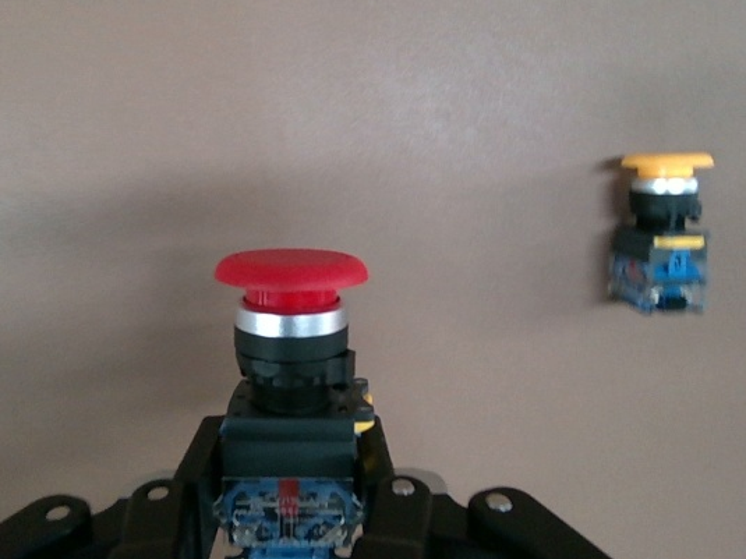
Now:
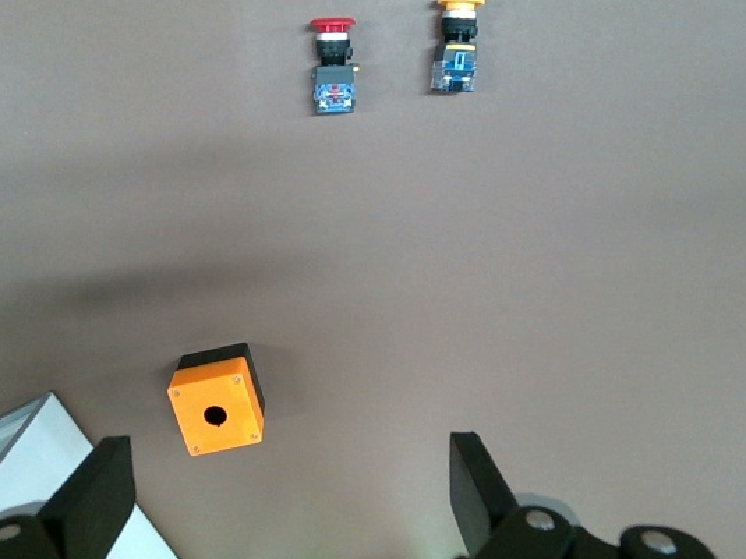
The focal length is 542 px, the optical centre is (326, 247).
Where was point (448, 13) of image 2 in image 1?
[646, 183]
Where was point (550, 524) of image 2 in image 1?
on the gripper
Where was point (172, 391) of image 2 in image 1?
out of view
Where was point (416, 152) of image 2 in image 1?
[586, 392]
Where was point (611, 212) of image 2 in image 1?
out of view
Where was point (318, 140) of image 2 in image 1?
[426, 384]
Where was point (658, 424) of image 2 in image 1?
out of view
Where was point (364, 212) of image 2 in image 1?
hidden
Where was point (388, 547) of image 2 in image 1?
out of view
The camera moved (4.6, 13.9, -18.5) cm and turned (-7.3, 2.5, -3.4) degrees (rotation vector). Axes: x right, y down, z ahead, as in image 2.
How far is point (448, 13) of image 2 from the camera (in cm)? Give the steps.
In image 1: (646, 183)
Lens distortion: small
Without the rotation = (646, 183) rotated by (7.3, -2.5, 3.4) degrees = (626, 133)
Parallax in x = 626 − 448 = 178 px
Pixels from centre = 626 − 326 = 300 px
Depth = (focal length × move right − pixels from centre × move ahead) ÷ parallax = (542 × 4.6 − 300 × (-18.5)) ÷ 178 = (2493.2 − (-5550)) ÷ 178 = 8043.2 ÷ 178 = 45.2 cm
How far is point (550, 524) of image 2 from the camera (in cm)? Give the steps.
In image 1: it moves with the camera, so can't triangulate
Estimated depth ≈ 10.2 cm
